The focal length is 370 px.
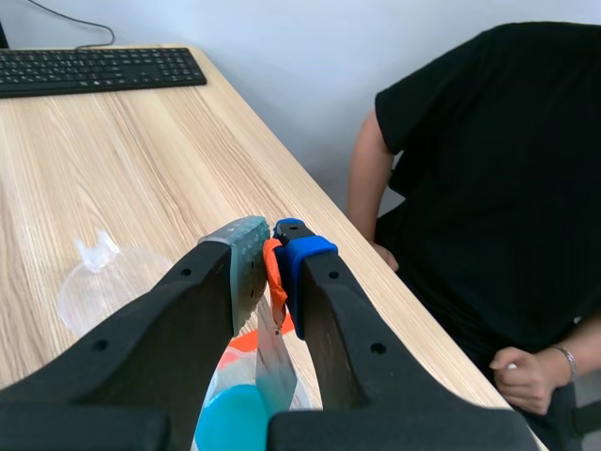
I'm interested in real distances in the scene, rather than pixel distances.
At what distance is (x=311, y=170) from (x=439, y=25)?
17.69 inches

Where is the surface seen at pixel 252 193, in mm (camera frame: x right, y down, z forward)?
(-80, -45, 548)

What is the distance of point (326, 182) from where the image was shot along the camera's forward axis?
102.0 cm

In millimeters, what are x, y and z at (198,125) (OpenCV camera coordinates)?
(-182, -166, 621)

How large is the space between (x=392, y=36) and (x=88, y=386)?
817mm

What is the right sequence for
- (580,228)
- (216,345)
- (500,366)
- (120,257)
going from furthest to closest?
1. (500,366)
2. (580,228)
3. (120,257)
4. (216,345)

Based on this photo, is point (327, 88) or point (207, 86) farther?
point (327, 88)

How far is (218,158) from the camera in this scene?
0.58 m

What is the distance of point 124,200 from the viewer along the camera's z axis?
0.48 metres

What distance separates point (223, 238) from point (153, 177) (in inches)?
18.19

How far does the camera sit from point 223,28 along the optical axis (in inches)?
29.97

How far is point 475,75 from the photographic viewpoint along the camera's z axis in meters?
0.57

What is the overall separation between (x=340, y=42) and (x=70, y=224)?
60.6 cm

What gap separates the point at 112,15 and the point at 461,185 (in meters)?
0.78

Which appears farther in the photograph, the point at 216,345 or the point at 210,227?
the point at 210,227

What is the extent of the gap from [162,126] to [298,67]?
1.149ft

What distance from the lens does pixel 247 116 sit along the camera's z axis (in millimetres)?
673

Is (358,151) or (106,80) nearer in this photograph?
(106,80)

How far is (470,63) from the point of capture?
56.8 centimetres

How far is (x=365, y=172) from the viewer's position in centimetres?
72.8

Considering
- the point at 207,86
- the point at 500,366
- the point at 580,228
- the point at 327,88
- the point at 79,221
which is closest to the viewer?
the point at 79,221

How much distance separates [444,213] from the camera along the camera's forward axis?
2.054 ft

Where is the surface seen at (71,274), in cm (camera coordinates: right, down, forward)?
(-19.9, 4.4, 30.8)
